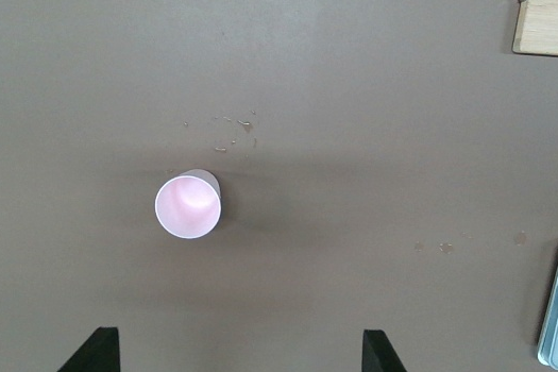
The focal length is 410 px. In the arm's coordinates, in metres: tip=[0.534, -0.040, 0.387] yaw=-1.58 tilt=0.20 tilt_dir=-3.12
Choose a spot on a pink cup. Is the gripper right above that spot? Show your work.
Pink cup: pixel (188, 200)
Spot straight below the gripper: (258, 145)
Gap right in the image ≈ -0.095 m
Gap up in the image ≈ -0.071 m
Image right, in the arm's axes = (cos(yaw), sin(yaw)) = (cos(-1.58), sin(-1.58)) = (-0.009, -1.000)
Image up, in the arm's axes = (-sin(yaw), cos(yaw)) = (1.000, -0.009)
Move = gap right * image right + gap up * image up = -0.095 * (-0.009, -1.000) + (-0.071) * (1.000, -0.009) = (-0.070, 0.096) m
Target = tip + move = (0.534, -0.040) + (-0.070, 0.096) = (0.464, 0.056) m
Distance to move = sqrt((-0.070)^2 + 0.096^2) = 0.119 m
Lined up (within 0.02 m)? 0.119 >= 0.02, so no
